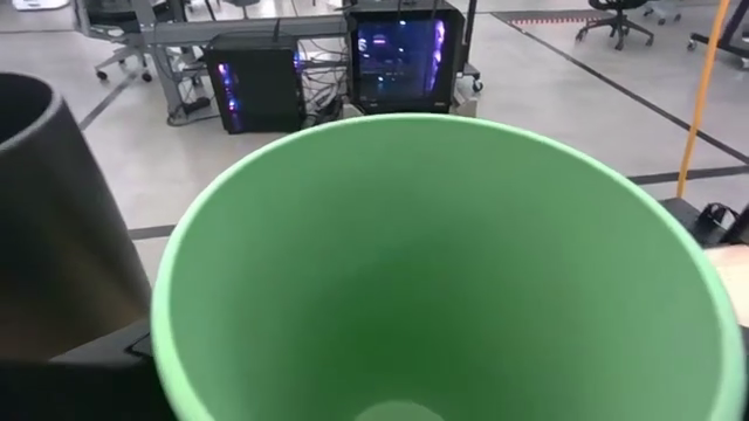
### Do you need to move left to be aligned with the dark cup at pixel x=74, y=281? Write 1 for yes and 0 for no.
1

